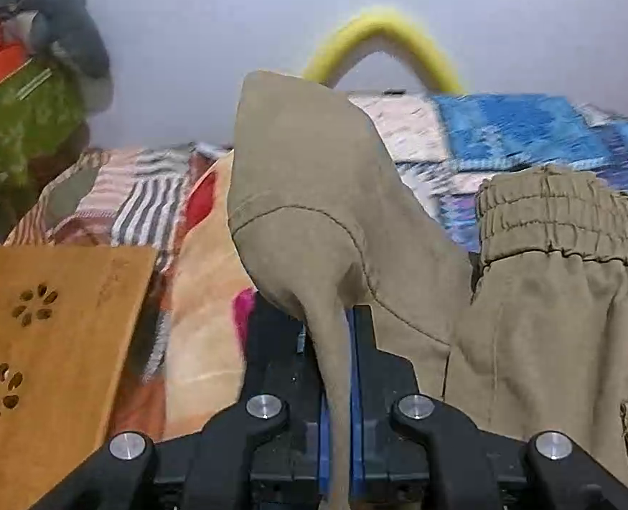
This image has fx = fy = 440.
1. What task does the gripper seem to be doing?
Handling or folding a khaki garment
2. For this image, determine the depth of the spot at column 97, row 470.
6.0 centimetres
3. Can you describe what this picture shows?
A black gripper holds up part of a khaki garment above a bed or surface covered with colorful patterned fabrics, with a wooden board at the left.
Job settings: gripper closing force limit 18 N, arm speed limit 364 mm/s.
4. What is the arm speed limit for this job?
364 mm/s
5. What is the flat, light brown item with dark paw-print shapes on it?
A wooden board
6. Which has the larger depth value, the spot at column 227, row 363 or the spot at column 294, row 389?
The spot at column 227, row 363
7. How far does the wooden board at column 22, row 384 lie from the point of view of this shot?
41.9 centimetres
8. Depth of the spot at column 245, row 60 from the viewer?
122.9 centimetres
